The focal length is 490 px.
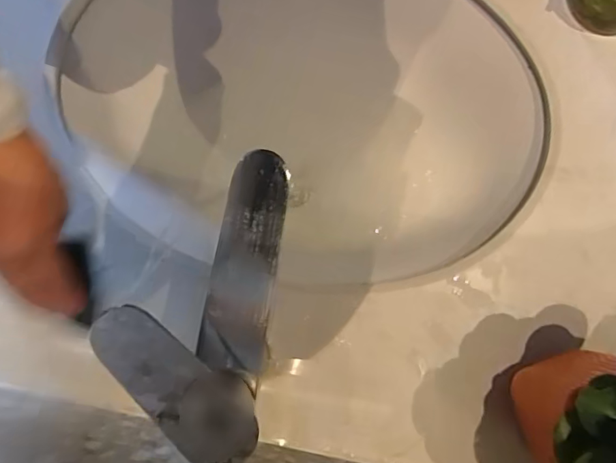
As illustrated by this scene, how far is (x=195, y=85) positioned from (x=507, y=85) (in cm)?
37.4

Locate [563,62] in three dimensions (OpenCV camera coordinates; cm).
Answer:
(26.9, -17.9, 50.2)

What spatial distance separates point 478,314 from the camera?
1.605 ft

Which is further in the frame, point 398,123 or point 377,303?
point 398,123

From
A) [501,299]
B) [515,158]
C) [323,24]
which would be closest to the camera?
[501,299]

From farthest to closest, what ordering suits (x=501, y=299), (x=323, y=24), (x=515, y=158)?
(x=323, y=24), (x=515, y=158), (x=501, y=299)

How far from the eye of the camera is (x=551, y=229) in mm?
486

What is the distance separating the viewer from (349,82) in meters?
0.623

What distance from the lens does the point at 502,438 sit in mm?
477

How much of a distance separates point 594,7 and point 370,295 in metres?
0.386

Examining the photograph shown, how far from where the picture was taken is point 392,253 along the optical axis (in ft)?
2.023

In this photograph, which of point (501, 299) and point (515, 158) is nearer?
point (501, 299)

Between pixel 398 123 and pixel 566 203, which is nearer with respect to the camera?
pixel 566 203

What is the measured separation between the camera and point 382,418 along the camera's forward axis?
0.478 meters

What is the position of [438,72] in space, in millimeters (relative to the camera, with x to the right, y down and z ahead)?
(159, -195, 583)

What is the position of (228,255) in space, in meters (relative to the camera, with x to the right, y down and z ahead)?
(-0.053, 0.014, 0.333)

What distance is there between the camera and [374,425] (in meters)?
0.476

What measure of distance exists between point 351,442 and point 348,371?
0.059 metres

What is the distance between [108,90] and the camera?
55.7cm

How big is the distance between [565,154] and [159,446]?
1.507 feet

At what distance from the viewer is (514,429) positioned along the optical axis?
18.87 inches

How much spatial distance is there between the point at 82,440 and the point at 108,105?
13.67 inches

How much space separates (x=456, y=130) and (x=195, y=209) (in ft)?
1.087
